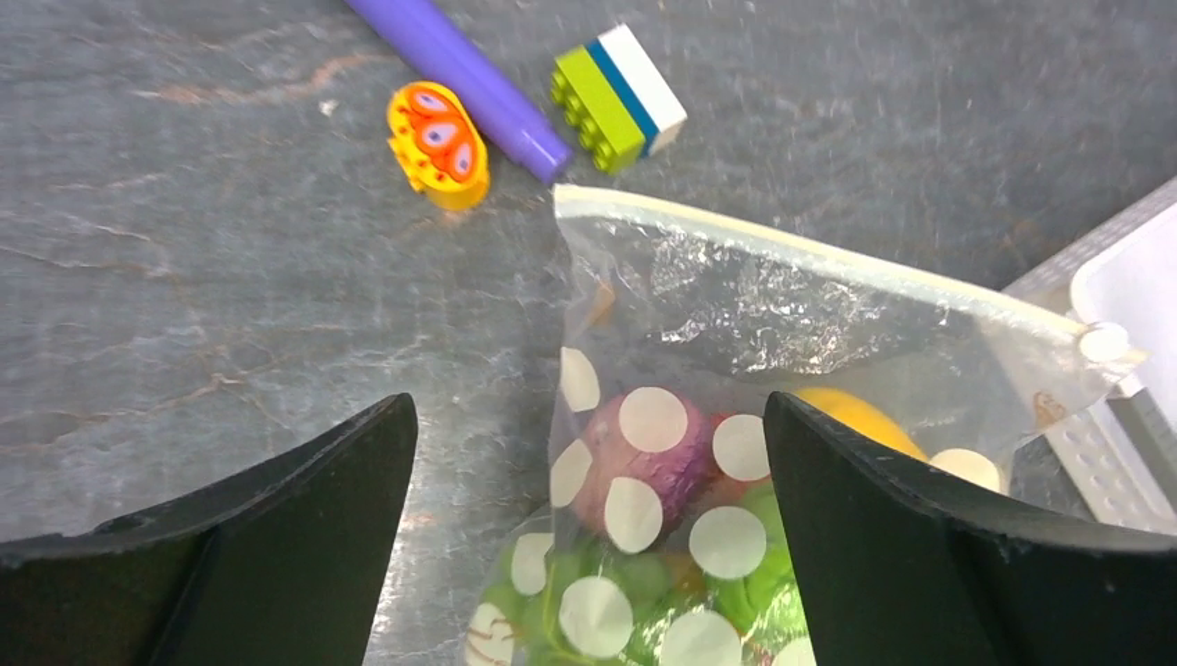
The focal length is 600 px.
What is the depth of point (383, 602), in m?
0.306
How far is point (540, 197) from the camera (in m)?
0.349
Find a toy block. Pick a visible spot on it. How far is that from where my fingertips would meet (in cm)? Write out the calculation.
Where the fingertips would meet: at (590, 410), depth ≈ 14.9 cm
Toy block: at (598, 117), depth ≈ 32.7 cm
Ahead = object depth − fingertip depth = 32.7 − 14.9 = 17.8 cm
Right of the fingertips ≈ 0.2 cm
Down from the fingertips ≈ -13.8 cm
Straight-line distance = √(ahead² + right² + down²) = √(17.8² + 0.2² + (-13.8)²) = 22.5 cm
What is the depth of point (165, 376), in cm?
30.9
